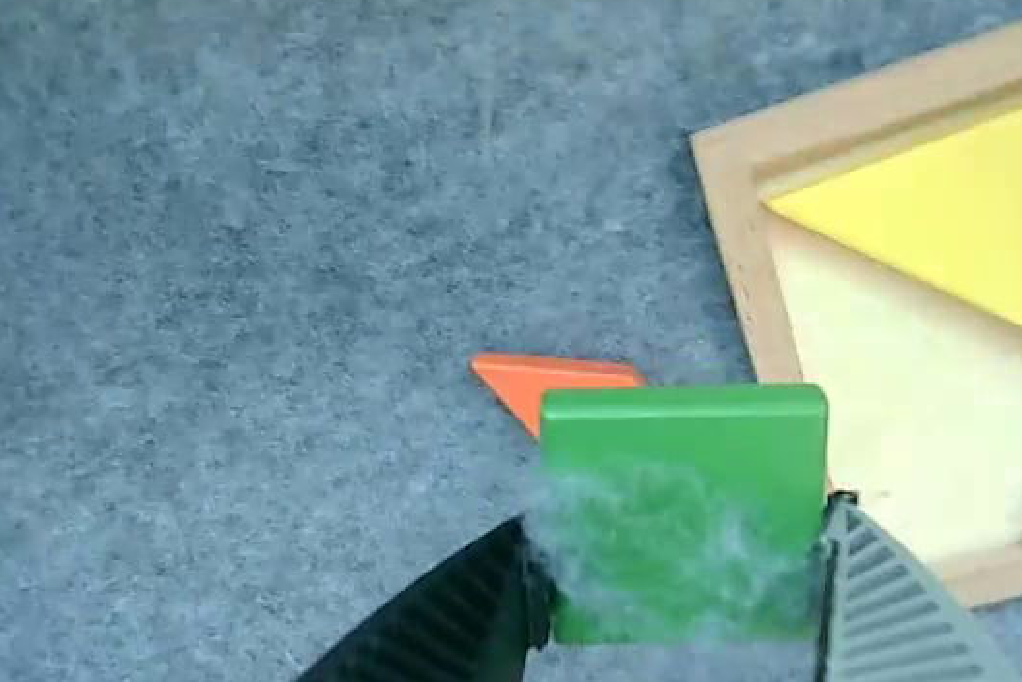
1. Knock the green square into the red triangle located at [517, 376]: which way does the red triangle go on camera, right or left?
left
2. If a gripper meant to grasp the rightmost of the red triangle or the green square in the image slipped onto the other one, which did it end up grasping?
the red triangle
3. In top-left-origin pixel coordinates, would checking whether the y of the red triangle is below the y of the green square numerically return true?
yes
